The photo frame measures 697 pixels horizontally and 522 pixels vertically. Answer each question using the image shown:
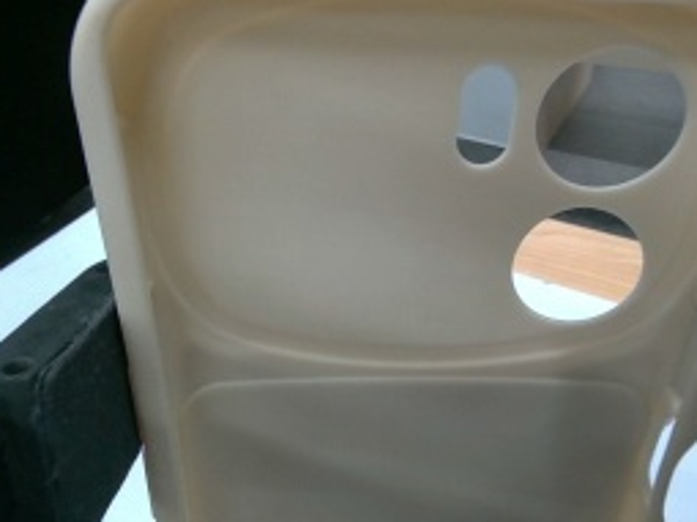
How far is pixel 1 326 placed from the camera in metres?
0.453

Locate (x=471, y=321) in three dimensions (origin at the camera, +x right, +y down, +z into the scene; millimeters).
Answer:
(17, 8, 82)

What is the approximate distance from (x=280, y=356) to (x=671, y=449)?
0.193 feet

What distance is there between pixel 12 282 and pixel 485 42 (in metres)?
0.518

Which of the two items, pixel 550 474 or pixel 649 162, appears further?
pixel 649 162

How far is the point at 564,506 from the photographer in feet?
0.308

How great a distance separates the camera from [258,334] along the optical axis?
0.280ft

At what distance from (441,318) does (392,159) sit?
0.024 m

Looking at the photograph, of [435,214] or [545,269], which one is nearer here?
[435,214]

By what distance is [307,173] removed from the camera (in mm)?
75

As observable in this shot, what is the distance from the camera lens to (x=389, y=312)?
0.083 meters

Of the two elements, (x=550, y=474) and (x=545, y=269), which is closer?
(x=550, y=474)

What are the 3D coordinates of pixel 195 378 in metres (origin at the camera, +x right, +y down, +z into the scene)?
(-0.022, 0.017, 0.088)

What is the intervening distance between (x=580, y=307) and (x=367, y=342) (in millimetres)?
346

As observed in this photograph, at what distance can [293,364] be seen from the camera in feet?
0.284

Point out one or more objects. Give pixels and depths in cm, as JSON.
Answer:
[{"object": "phone case", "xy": [441, 321], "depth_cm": 8.3}]

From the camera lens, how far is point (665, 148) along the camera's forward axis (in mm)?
1625

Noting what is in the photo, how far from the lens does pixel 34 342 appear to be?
71 millimetres
